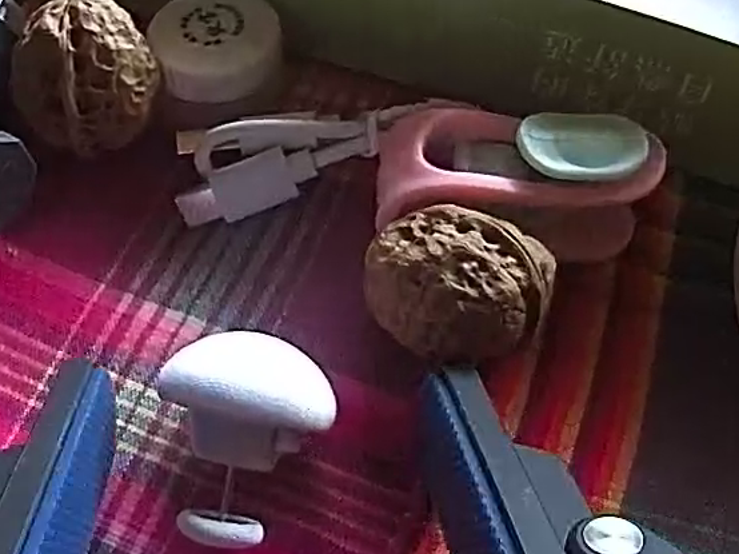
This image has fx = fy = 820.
Question: Seen from the camera, in which direction would pushing the walnut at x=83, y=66 sideways never bring it nearer to the white round cap at x=216, y=42: left or right? Answer in JSON.
Answer: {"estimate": "left"}

Question: If I flick the walnut sideways toward whichever left-or-right border of the image is farthest, does it go left or right? Answer in JSON.
Answer: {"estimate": "right"}

